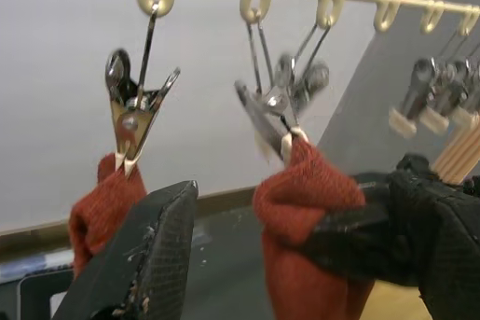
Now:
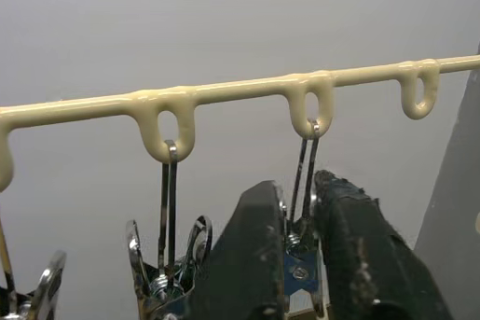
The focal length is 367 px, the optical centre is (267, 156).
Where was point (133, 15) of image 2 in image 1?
out of view
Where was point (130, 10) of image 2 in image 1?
out of view
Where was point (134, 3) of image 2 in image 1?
out of view
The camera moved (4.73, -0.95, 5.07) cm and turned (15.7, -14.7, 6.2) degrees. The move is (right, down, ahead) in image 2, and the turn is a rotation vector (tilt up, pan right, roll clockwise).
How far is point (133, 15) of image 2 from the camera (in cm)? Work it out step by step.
Same point in image 1: out of view, so can't triangulate
Estimated depth: about 58.9 cm
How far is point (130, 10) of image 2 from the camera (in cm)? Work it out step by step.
Same point in image 1: out of view, so can't triangulate
Estimated depth: about 58.4 cm
